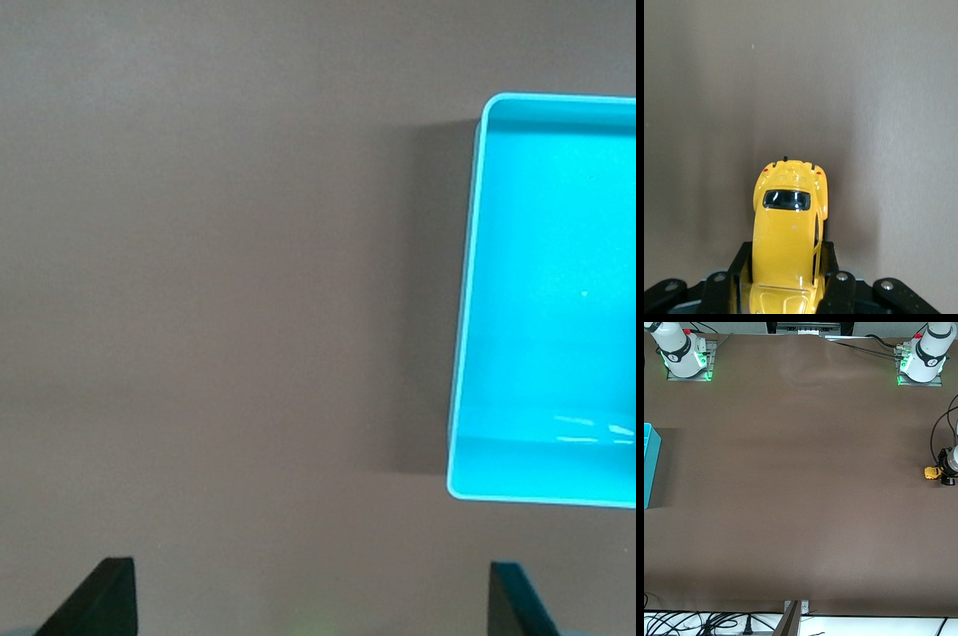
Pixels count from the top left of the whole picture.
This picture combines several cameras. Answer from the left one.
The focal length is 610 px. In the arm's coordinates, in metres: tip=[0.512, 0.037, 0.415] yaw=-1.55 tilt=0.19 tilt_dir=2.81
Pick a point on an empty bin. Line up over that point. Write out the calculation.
Empty bin: at (465, 308)
Where the gripper would land: (369, 290)
Error right in the picture ≈ 0.078 m
Error up in the picture ≈ 0.003 m
Picture right, in the arm's axes = (cos(yaw), sin(yaw)) = (cos(-1.55), sin(-1.55)) = (0.021, -1.000)
Picture up, in the arm's axes = (-sin(yaw), cos(yaw)) = (1.000, 0.021)
Move = error right × picture right + error up × picture up = 0.078 × (0.021, -1.000) + 0.003 × (1.000, 0.021) = (0.005, -0.078) m
New position = tip + move = (0.512, 0.037) + (0.005, -0.078) = (0.517, -0.041) m
Distance to move = √(0.005² + (-0.078)²) = 0.078 m
Lined up before moving (within 0.02 m)? 0.078 ≥ 0.02, so no
